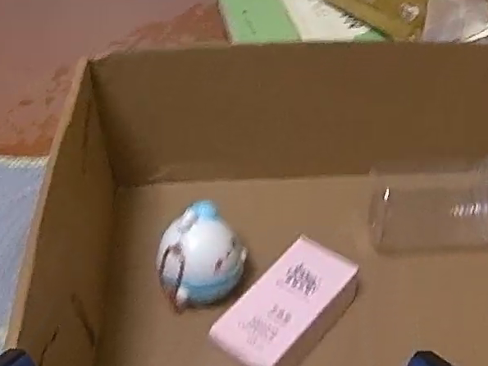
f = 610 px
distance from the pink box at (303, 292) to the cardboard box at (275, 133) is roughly 11.6 cm
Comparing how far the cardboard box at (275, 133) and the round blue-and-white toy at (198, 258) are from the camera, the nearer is the round blue-and-white toy.
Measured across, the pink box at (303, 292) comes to 4.4 cm.
